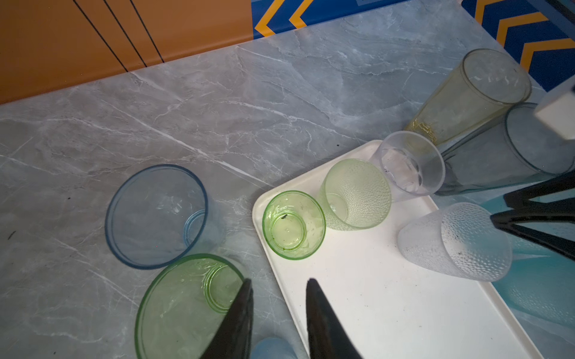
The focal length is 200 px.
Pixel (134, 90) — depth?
37.8 centimeters

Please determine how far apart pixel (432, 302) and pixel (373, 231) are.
11.5 centimeters

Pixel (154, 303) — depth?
15.3 centimeters

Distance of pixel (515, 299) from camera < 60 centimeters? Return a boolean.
true

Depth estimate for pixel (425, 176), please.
27.8 centimeters

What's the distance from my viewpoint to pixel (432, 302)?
28.4 centimeters

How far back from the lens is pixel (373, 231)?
31.2 centimeters

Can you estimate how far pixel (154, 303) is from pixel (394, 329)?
29.3 centimeters

